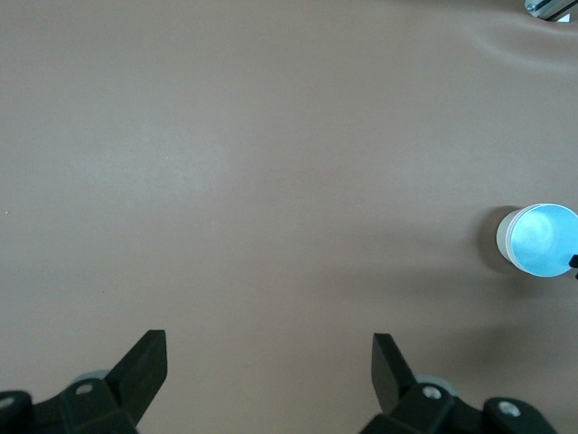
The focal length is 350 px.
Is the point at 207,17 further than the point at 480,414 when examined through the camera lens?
Yes

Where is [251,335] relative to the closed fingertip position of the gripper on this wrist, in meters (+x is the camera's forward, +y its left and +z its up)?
(0.455, 0.061, -0.141)

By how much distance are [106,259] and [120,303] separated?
8.0cm

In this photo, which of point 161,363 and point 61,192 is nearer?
point 161,363

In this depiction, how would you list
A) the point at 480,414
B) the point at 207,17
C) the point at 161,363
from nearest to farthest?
the point at 480,414 → the point at 161,363 → the point at 207,17

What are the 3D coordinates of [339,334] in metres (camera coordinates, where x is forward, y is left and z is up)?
(0.624, -0.084, -0.202)

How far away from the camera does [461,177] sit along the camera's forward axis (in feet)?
2.010

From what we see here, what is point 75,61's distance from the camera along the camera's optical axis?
22.58 inches

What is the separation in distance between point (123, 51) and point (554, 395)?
0.981 metres

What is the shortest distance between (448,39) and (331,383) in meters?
0.637

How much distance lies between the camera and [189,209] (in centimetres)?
59.9

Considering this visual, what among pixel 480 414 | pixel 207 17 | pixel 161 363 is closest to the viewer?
pixel 480 414

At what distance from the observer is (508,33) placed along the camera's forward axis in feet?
1.958

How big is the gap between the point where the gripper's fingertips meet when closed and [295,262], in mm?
449

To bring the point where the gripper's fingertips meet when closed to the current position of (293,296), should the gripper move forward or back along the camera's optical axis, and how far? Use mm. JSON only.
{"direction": "forward", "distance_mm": 452}

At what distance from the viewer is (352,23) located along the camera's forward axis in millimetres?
586

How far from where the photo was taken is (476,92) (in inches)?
23.72

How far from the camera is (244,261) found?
609 mm

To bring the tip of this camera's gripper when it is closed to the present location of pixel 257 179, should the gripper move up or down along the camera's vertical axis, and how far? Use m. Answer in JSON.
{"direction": "up", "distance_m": 0.133}

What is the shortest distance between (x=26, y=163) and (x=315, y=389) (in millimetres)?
635

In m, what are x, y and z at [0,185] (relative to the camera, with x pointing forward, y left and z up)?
(0.585, 0.491, 0.059)

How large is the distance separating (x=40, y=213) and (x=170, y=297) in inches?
10.31

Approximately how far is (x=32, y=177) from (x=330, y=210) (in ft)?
1.664

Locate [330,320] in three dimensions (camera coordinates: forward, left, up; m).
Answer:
(0.622, -0.068, -0.177)

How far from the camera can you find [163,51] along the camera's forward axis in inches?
22.75

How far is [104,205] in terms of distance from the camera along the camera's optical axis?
0.594m
